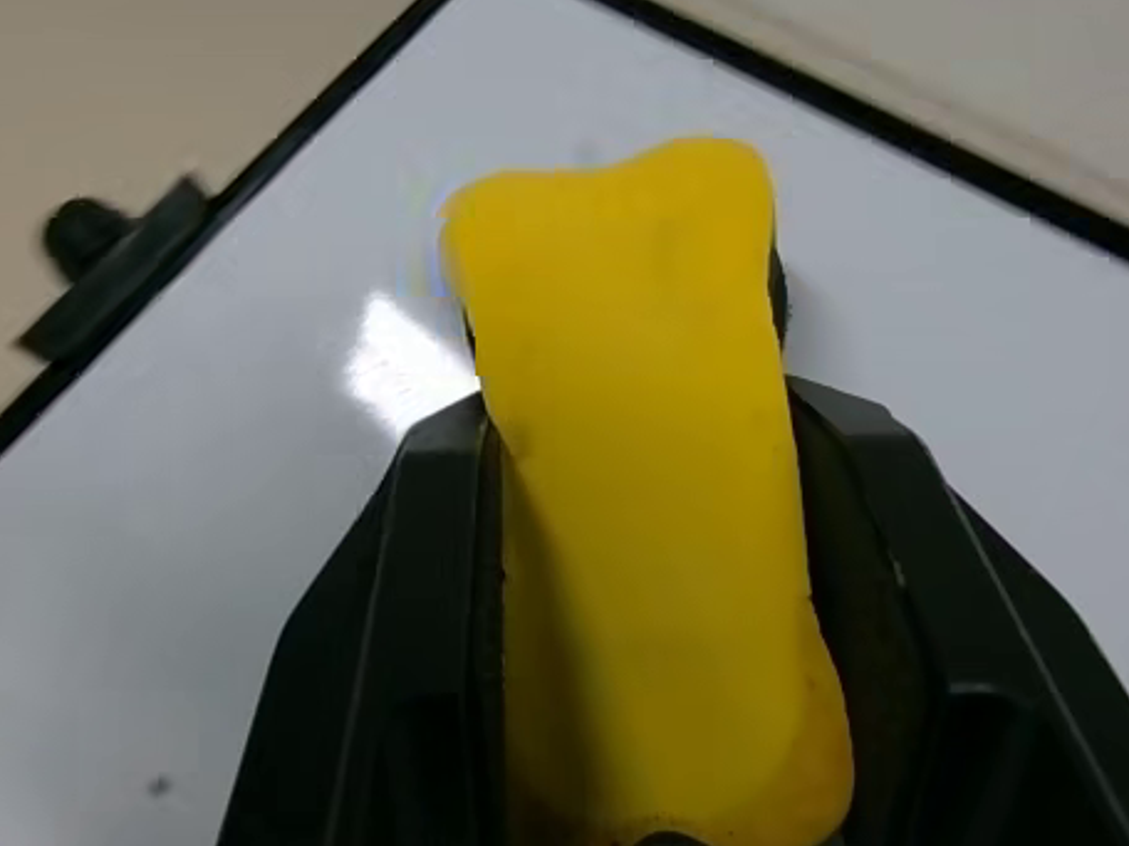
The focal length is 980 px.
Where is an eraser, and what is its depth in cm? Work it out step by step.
Position in the image: (640, 488)
Edge pixels: (607, 165), (688, 833)
Span in the image = √((688 − 607)² + (833 − 165)²) = 673 px
Actual span ≈ 6.4 cm
Depth = focal length × actual span / span in the image = 980 × 6.4 / 673 = 9.3 cm
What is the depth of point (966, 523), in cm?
7.3
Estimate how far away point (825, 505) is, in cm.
8.4
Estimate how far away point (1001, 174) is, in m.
0.13
